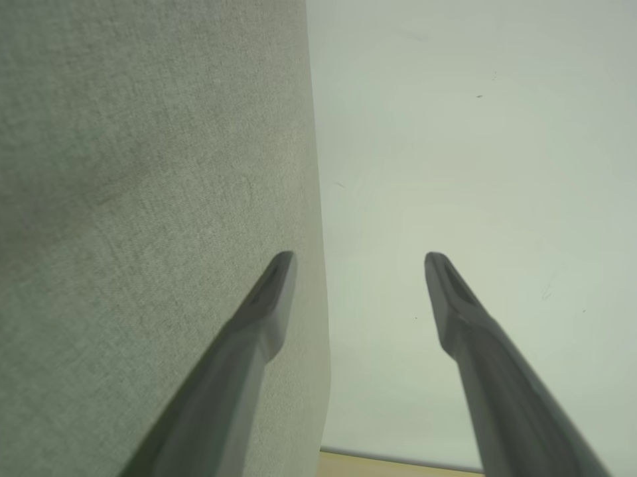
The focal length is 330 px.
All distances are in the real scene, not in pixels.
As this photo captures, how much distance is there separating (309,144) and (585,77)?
479 millimetres

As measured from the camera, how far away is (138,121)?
0.445 feet

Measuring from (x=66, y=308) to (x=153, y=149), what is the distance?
0.230 feet

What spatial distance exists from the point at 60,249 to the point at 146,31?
9.0cm

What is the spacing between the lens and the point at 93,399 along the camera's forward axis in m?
0.130

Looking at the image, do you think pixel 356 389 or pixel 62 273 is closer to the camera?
pixel 62 273

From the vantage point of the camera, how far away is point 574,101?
0.500 metres

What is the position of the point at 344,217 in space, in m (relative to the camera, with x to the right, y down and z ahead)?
(0.060, -0.046, 0.712)

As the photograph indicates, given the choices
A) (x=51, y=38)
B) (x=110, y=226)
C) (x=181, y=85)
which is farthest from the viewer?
(x=181, y=85)

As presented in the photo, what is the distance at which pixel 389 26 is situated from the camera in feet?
1.676

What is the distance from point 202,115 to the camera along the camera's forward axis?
0.560ft

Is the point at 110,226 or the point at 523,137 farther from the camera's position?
the point at 523,137

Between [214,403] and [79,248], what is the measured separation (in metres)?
0.090

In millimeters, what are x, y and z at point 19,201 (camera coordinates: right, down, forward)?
(-88, -11, 101)

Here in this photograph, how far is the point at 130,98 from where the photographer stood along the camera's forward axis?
131 millimetres

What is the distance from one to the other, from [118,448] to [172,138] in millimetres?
141

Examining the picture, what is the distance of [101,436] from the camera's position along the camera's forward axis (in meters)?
0.135

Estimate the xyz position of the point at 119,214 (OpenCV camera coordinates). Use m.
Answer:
(-0.077, -0.009, 0.132)

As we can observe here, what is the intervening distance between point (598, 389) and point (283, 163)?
1105 millimetres

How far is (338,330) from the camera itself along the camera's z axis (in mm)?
902

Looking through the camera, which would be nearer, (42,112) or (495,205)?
(42,112)

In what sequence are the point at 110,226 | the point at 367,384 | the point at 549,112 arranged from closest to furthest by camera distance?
the point at 110,226, the point at 549,112, the point at 367,384

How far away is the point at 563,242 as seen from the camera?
62.2 centimetres
